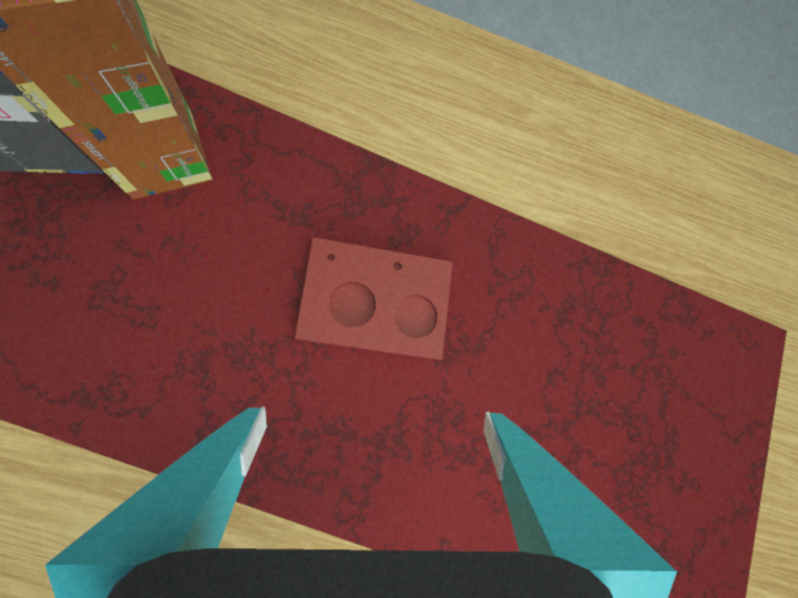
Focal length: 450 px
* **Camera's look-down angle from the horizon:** 76°
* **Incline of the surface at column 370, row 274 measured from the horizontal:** 0°
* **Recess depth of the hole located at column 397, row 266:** 6 mm
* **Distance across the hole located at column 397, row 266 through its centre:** 6 mm
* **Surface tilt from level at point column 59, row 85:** 90°
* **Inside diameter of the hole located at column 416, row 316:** 31 mm
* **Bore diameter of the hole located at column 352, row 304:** 32 mm
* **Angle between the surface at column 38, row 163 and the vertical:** 0°
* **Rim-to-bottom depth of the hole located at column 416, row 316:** 6 mm
